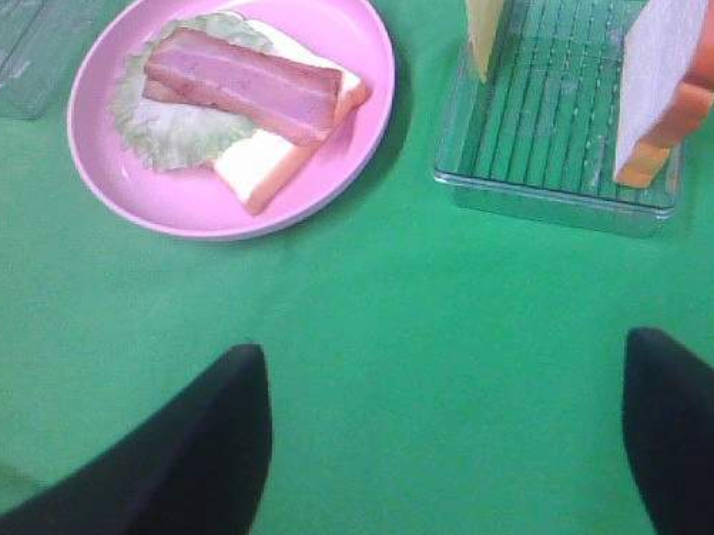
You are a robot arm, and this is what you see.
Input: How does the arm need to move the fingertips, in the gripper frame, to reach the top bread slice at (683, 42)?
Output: Right: 124 mm, up: 20 mm and forward: 244 mm
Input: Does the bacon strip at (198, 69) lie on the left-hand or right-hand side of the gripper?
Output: Left
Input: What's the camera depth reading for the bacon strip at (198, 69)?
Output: Approx. 452 mm
